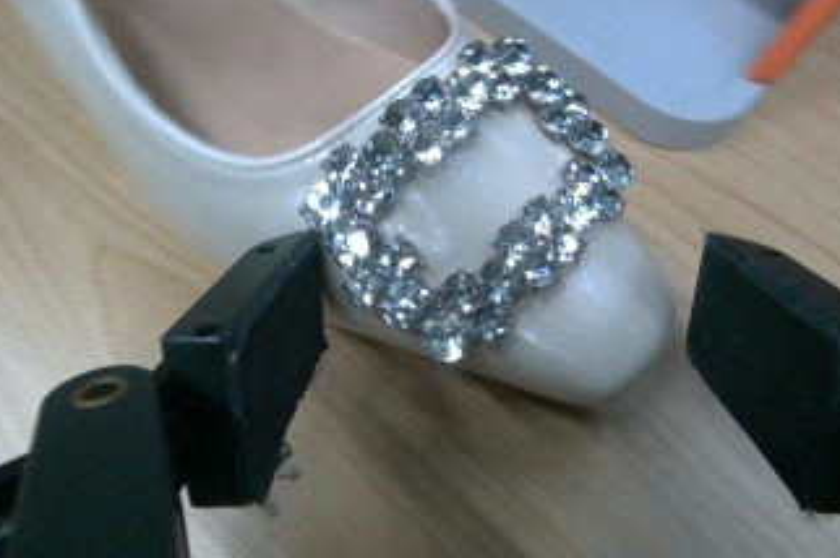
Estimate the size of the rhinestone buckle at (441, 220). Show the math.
Actual span ≈ 4.8 cm
Edges: (356, 306), (573, 88)
Apparent span = √((573 - 356)² + (306 - 88)²) = 308 px
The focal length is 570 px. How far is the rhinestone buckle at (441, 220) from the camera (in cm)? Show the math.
Depth = focal length · actual span / apparent span = 570 · 4.8 / 308 = 8.9 cm
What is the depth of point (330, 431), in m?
0.117
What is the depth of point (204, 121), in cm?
11.7
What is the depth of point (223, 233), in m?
0.099
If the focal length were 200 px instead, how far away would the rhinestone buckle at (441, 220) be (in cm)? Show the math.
Depth = focal length · actual span / apparent span = 200 · 4.8 / 308 = 3.1 cm
